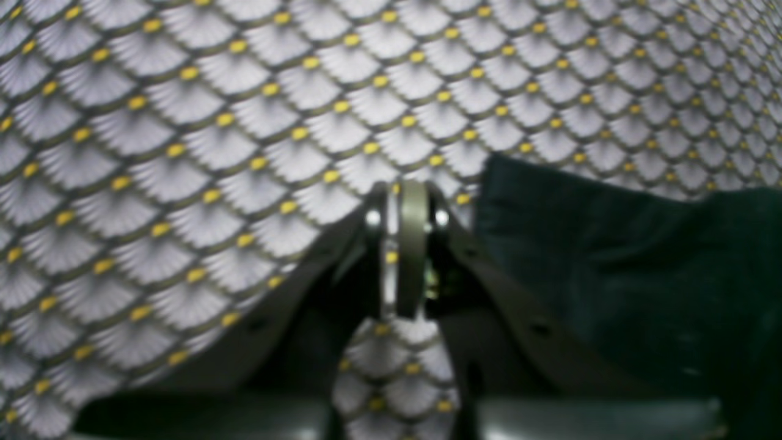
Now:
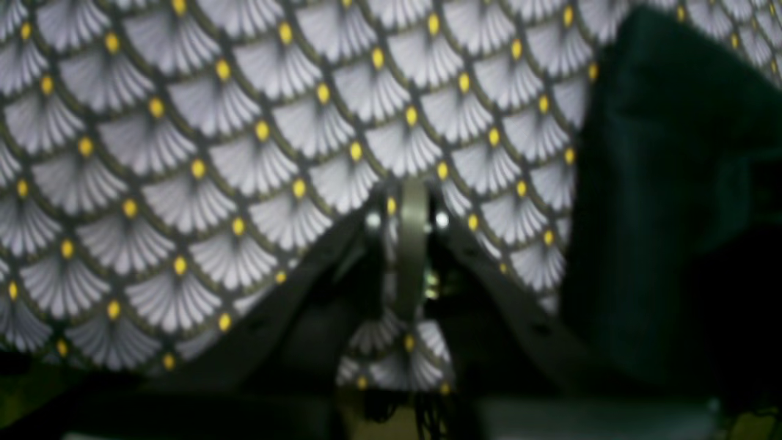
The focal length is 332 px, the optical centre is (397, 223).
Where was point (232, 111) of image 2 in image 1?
[169, 264]
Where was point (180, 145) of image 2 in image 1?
[124, 295]
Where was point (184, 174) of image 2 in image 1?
[127, 319]
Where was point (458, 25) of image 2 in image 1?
[354, 179]
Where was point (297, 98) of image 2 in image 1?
[224, 248]
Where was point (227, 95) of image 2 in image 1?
[165, 252]
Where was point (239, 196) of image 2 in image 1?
[175, 332]
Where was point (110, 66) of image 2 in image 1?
[67, 238]
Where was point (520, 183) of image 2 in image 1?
hidden
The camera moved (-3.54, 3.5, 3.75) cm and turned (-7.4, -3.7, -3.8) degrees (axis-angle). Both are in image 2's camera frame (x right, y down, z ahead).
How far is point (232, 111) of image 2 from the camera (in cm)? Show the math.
Match in image 1: (169, 264)
Lens distortion: small
Without the rotation = (169, 264) rotated by (7.4, 3.7, 3.8) degrees = (199, 206)
Parallax in y = 206 - 111 = 95 px
Pixels from centre = 206 - 223 = -17 px
Depth = (focal length · move down - pixels from centre · move ahead) / parallax = (332 · 3.5 - (-17) · 3.75) / 95 = (1162 - (-63.75)) / 95 = 1225.75 / 95 = 12.9 cm
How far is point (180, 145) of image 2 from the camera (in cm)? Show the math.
Match in image 1: (124, 295)
Lens distortion: small
Without the rotation = (124, 295) rotated by (7.4, 3.7, 3.8) degrees = (159, 232)
Parallax in y = 232 - 145 = 87 px
Pixels from centre = 232 - 223 = 9 px
Depth = (focal length · move down - pixels from centre · move ahead) / parallax = (332 · 3.5 - 9 · 3.75) / 87 = (1162 - 33.75) / 87 = 1128.25 / 87 = 13.0 cm
